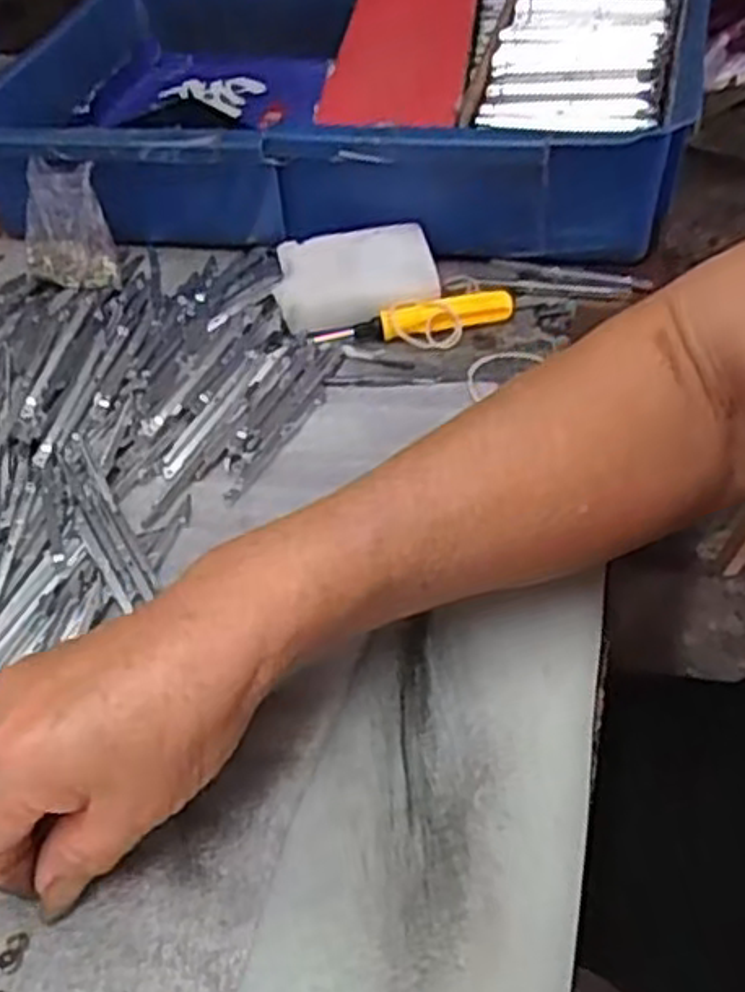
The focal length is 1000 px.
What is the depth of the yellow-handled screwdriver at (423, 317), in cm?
52.5
